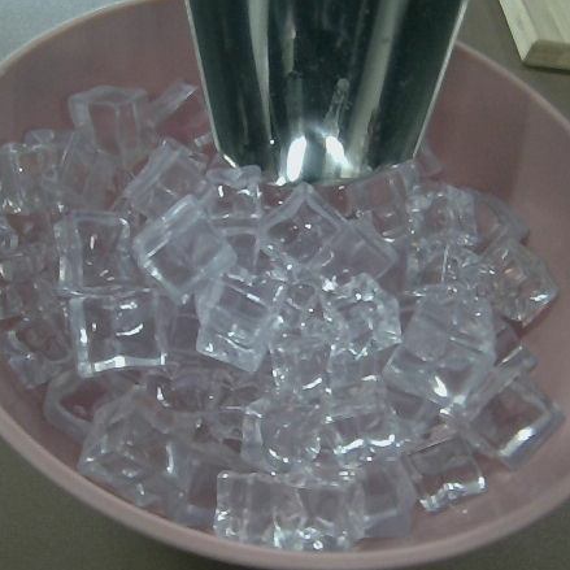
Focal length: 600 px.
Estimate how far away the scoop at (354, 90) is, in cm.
14.2
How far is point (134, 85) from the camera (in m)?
0.225
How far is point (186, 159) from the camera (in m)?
0.211
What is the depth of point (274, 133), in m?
0.153
